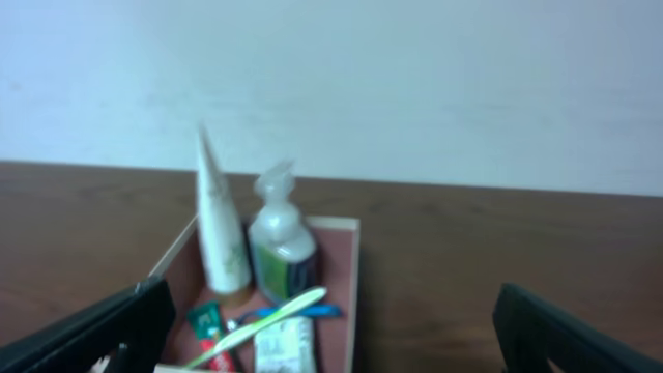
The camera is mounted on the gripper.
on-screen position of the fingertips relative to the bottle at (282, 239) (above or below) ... Below
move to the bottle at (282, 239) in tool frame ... 4.5 cm to the left, then 11.0 cm down, then 19.8 cm forward
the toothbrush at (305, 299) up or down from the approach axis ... Down
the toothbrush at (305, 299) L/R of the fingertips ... Left
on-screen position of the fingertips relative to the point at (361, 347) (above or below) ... Above
